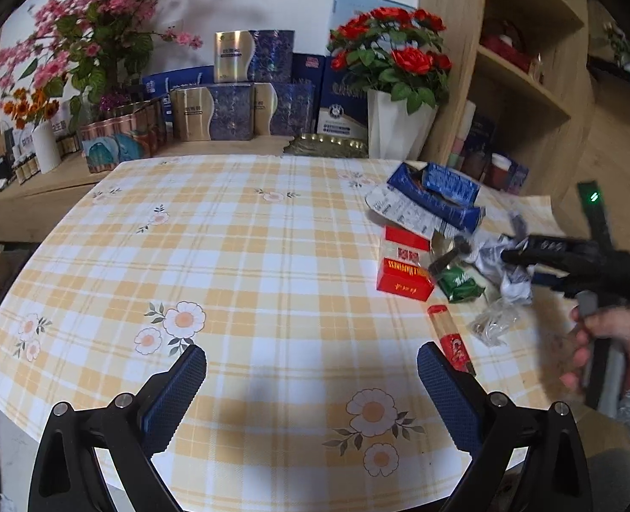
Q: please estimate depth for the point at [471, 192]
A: 0.322 m
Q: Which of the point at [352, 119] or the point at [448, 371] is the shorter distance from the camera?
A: The point at [448, 371]
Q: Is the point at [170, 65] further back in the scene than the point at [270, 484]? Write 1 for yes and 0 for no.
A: 1
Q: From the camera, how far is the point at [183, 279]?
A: 0.238 m
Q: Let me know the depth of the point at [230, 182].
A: 0.399 m
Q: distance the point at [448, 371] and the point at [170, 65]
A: 1.055 m
